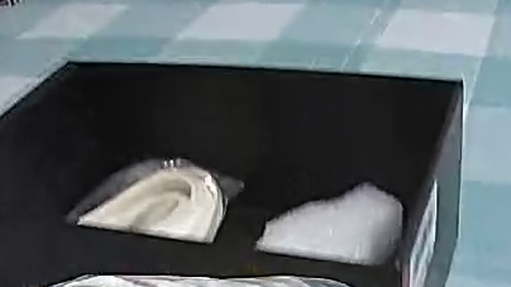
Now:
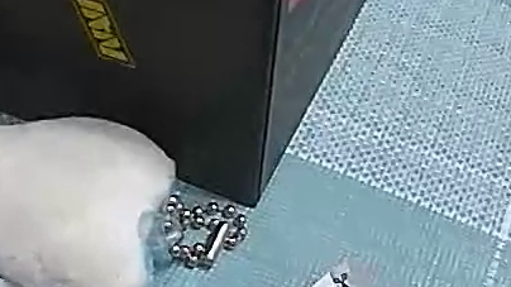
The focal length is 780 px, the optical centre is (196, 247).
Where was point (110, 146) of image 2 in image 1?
out of view
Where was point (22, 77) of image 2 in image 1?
out of view
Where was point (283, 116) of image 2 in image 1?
out of view
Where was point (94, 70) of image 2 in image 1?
out of view
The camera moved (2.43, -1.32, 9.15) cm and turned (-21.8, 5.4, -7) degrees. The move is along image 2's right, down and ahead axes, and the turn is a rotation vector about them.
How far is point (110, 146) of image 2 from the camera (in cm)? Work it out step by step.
Match in image 1: out of view, so can't triangulate
Depth: about 13.2 cm
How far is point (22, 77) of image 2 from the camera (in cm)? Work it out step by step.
Match in image 1: out of view, so can't triangulate
Depth: about 15.1 cm
